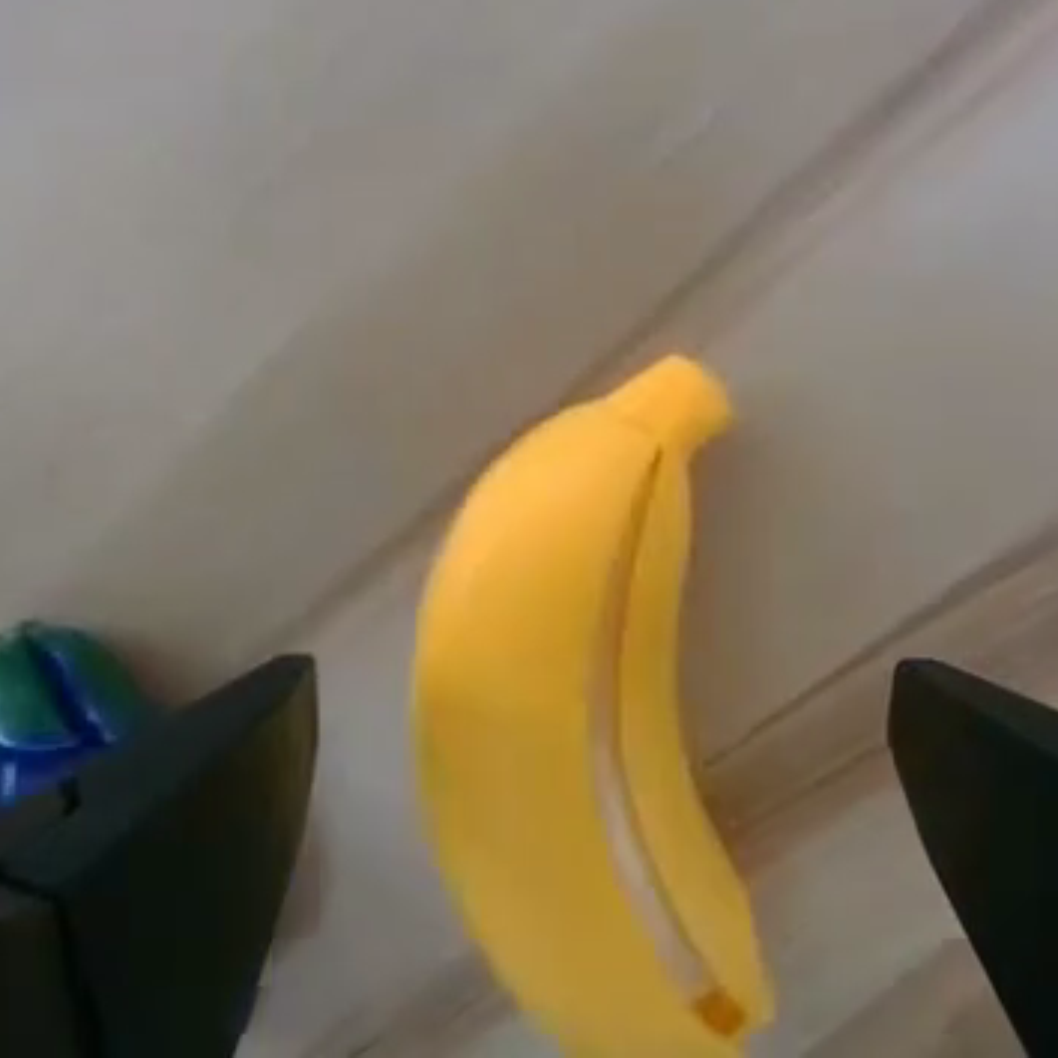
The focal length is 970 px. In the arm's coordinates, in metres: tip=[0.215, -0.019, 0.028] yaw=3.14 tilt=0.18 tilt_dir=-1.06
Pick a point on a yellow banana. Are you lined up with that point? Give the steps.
Yellow banana: pixel (581, 763)
Going straight down, the gripper lands at: (608, 698)
Error right in the image ≈ -0.003 m
Error up in the image ≈ -0.006 m
Image right, in the arm's axes = (cos(yaw), sin(yaw)) = (cos(3.14), sin(3.14)) = (-1.000, 0.002)
Image up, in the arm's axes = (-sin(yaw), cos(yaw)) = (-0.002, -1.000)
Move = error right × image right + error up × image up = -0.003 × (-1.000, 0.002) + (-0.006) × (-0.002, -1.000) = (0.003, 0.006) m
New position = tip + move = (0.215, -0.019) + (0.003, 0.006) = (0.218, -0.013) m
Length of the move = √(0.003² + 0.006²) = 0.007 m
Lined up (within 0.02 m)? 0.007 < 0.02, so yes
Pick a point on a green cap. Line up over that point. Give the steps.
Green cap: pixel (37, 709)
Going straight down, the gripper lands at: (608, 698)
Error right in the image ≈ -0.079 m
Error up in the image ≈ -0.009 m
Image right, in the arm's axes = (cos(yaw), sin(yaw)) = (cos(3.14), sin(3.14)) = (-1.000, 0.002)
Image up, in the arm's axes = (-sin(yaw), cos(yaw)) = (-0.002, -1.000)
Move = error right × image right + error up × image up = -0.079 × (-1.000, 0.002) + (-0.009) × (-0.002, -1.000) = (0.079, 0.009) m
New position = tip + move = (0.215, -0.019) + (0.079, 0.009) = (0.294, -0.010) m
Length of the move = √(0.079² + 0.009²) = 0.080 m
Lined up to begin with (within 0.02 m)? 0.080 ≥ 0.02, so no
